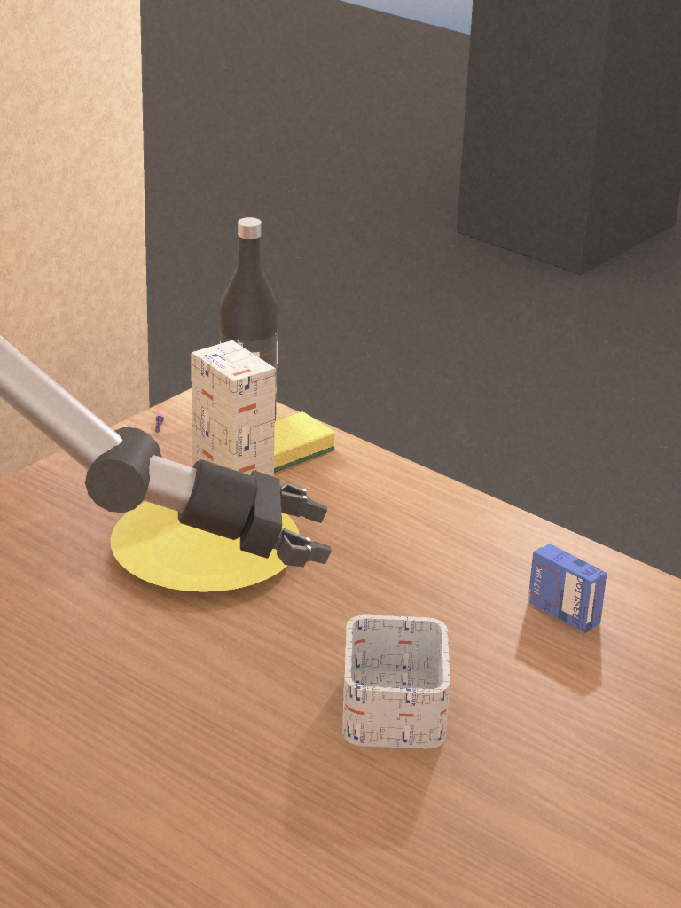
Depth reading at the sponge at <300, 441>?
The sponge at <300, 441> sits about 2.33 metres away.
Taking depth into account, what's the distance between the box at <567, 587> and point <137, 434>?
roughly 0.53 metres
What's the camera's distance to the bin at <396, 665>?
Its depth is about 1.94 metres.
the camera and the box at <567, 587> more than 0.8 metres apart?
yep
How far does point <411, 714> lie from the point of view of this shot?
The depth is 1.81 metres.
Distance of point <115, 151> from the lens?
About 2.45 metres.
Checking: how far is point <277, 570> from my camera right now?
That's 2.09 metres.
